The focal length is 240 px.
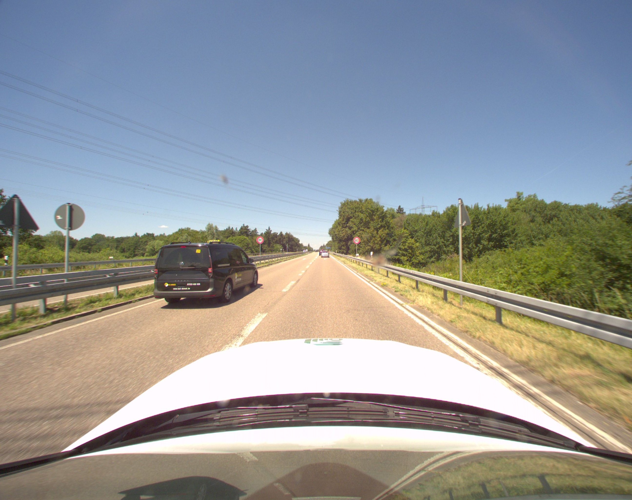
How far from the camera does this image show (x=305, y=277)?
13.4 metres

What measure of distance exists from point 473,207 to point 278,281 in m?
64.2

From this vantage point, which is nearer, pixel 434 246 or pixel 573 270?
pixel 573 270

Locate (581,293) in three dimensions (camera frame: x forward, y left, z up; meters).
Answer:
(4.84, -5.34, -0.91)

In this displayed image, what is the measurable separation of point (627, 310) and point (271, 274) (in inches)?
574

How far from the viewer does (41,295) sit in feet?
17.9

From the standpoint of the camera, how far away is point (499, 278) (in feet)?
22.3

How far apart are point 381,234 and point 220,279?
31942mm

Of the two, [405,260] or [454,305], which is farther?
[405,260]

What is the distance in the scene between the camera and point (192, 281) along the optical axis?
196 inches

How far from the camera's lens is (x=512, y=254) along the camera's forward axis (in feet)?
23.6

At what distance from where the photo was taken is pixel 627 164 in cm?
602

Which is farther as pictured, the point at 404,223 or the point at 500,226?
the point at 404,223

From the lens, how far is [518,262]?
7.03m

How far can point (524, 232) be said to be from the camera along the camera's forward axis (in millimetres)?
55480

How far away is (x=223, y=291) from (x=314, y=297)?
275 cm

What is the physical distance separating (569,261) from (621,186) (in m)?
2.97

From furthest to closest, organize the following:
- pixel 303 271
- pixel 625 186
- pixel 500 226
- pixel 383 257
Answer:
1. pixel 500 226
2. pixel 383 257
3. pixel 303 271
4. pixel 625 186

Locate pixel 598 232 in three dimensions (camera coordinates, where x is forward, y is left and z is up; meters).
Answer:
(5.40, -6.34, 0.36)

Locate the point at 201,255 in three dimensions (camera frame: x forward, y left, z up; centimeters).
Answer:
(582, 292, -16)

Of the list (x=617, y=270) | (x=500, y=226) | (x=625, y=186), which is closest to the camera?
(x=617, y=270)

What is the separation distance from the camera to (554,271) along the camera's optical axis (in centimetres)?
561

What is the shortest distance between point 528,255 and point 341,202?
53.7 meters
